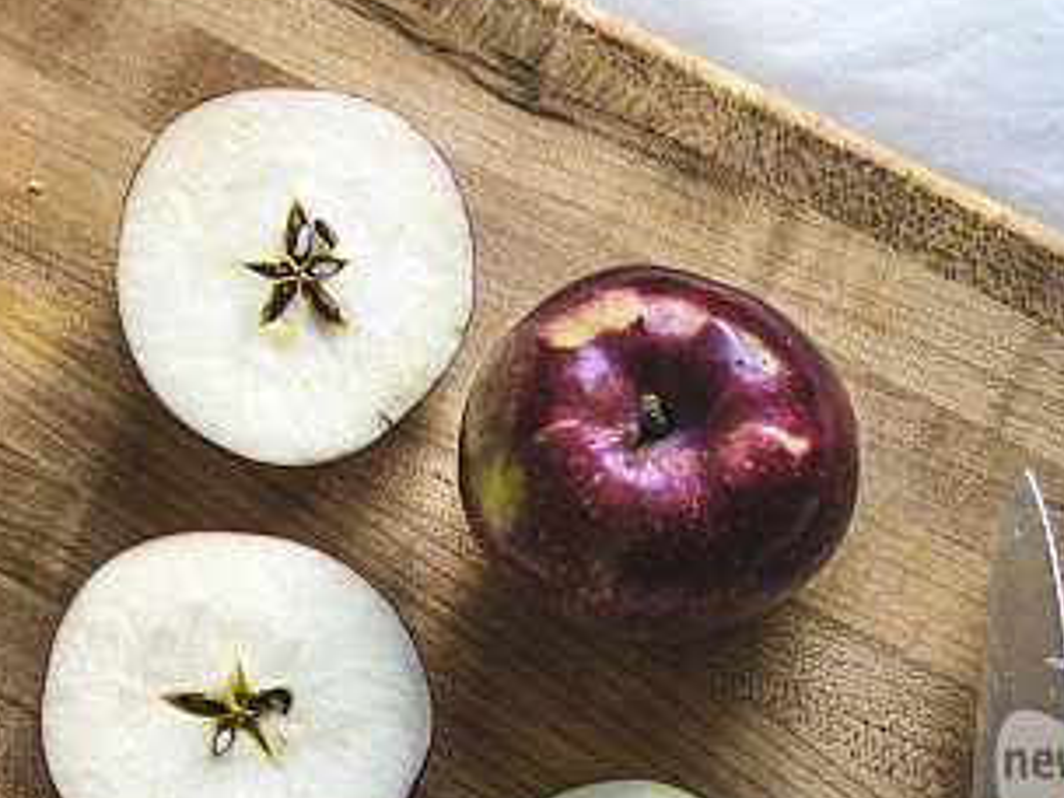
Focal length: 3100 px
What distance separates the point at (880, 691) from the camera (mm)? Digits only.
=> 581
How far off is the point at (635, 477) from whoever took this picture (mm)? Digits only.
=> 542
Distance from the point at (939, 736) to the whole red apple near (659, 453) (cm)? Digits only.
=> 8.3
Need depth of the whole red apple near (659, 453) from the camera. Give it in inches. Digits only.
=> 21.4
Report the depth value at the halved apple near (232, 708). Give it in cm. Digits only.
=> 56.1
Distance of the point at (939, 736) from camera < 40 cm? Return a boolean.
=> False
